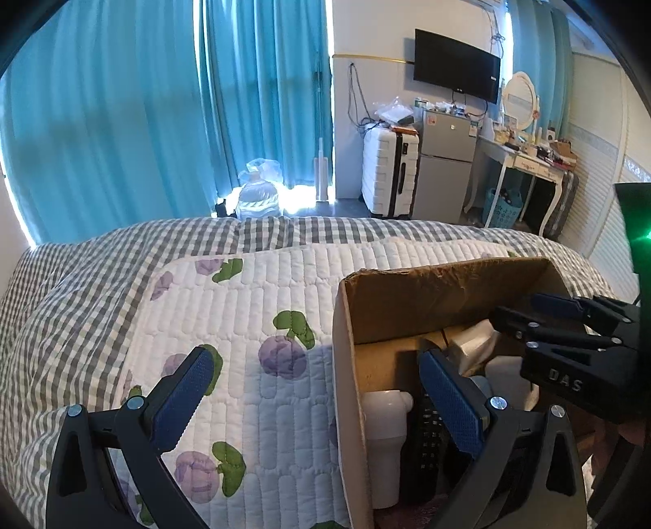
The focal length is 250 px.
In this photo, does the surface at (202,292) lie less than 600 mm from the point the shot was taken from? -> yes
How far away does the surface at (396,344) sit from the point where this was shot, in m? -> about 0.23 m
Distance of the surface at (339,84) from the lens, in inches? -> about 53 in
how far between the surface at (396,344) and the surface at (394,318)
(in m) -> about 0.05 m
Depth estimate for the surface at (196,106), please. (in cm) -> about 129 cm
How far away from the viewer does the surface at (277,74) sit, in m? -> about 1.33 m
